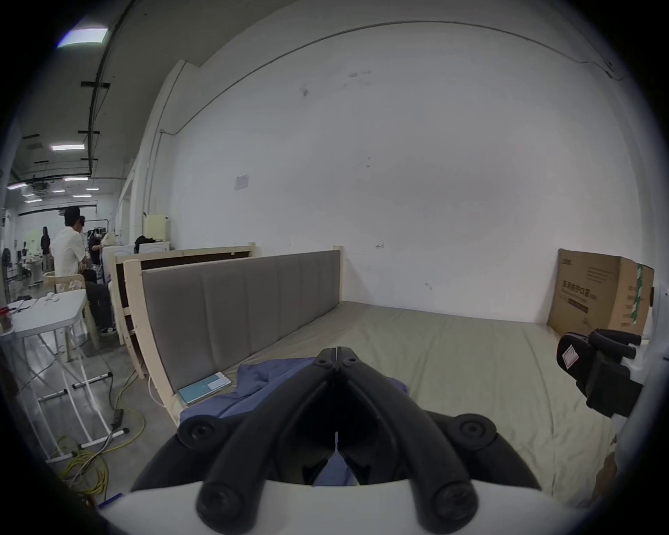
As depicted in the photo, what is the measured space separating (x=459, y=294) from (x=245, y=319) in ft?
3.760

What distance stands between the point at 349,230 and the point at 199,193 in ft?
7.287

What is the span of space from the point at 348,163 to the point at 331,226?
1.541ft

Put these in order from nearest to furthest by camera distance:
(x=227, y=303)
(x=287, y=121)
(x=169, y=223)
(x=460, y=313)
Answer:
1. (x=227, y=303)
2. (x=460, y=313)
3. (x=287, y=121)
4. (x=169, y=223)

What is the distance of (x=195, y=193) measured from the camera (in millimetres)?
2177

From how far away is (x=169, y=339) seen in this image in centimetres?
37.5

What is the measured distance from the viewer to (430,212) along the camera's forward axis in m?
1.079

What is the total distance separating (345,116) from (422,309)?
148.9 cm

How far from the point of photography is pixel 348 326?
3.117ft

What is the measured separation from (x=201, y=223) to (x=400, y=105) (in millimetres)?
2513

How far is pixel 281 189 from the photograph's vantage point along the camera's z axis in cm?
152.1

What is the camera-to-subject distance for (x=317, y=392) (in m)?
0.072

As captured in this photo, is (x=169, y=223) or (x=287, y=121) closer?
(x=287, y=121)

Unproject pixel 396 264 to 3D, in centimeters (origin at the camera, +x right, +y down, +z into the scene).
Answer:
(38.8, -2.7, 121.0)

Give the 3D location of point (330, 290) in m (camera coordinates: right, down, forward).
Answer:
(-0.028, 0.131, 1.183)

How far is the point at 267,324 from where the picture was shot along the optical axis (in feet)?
2.353

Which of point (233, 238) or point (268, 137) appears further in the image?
point (233, 238)

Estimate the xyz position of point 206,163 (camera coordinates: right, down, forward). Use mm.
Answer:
(-1695, -1397, 2029)

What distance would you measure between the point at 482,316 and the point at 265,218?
5.910ft

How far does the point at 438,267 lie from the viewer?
3.597ft

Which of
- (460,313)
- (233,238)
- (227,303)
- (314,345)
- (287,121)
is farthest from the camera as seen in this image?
(233,238)

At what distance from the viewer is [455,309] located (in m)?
1.068

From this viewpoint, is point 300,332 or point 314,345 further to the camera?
point 300,332
